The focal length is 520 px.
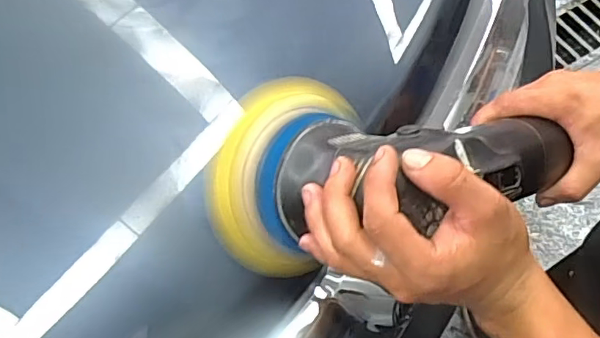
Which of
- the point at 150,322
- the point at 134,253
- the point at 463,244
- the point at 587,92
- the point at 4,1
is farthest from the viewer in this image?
the point at 4,1

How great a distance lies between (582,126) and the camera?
39.2 cm

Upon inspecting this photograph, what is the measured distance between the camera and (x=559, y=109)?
396 mm

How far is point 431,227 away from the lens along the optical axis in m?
0.311

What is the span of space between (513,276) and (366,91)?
236 mm

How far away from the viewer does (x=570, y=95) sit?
393 millimetres

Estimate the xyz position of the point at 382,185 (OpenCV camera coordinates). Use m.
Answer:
(0.046, 0.009, 0.286)

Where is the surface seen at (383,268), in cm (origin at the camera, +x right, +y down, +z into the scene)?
(4.8, 5.7, 29.4)

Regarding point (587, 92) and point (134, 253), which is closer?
point (587, 92)

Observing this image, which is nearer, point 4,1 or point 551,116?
point 551,116

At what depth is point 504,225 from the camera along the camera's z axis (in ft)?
0.942

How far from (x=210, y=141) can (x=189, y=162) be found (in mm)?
51

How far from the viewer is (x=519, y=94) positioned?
405mm

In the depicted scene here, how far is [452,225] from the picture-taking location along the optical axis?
11.48 inches

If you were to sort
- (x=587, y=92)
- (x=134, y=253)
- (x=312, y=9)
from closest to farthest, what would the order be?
(x=587, y=92)
(x=312, y=9)
(x=134, y=253)

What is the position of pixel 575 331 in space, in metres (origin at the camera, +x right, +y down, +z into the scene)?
(0.154, 0.091, 0.287)

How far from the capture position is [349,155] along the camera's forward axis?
1.045 ft

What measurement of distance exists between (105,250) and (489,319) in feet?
2.018

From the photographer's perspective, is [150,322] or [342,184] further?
[150,322]

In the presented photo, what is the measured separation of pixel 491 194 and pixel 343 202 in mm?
82

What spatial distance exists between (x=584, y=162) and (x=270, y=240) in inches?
9.73

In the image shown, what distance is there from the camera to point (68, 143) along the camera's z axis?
117.0 centimetres

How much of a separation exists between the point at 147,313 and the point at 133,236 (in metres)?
0.208
